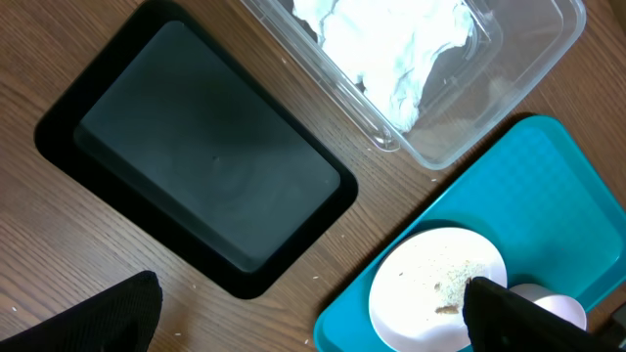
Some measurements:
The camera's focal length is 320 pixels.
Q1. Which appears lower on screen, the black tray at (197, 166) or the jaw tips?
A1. the jaw tips

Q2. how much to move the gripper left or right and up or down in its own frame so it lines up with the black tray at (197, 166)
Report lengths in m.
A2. 0.129 to the left, then 0.070 down

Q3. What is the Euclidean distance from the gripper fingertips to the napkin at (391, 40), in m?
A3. 0.308

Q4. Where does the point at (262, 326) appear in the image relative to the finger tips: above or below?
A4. below

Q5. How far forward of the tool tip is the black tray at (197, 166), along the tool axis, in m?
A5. 0.245

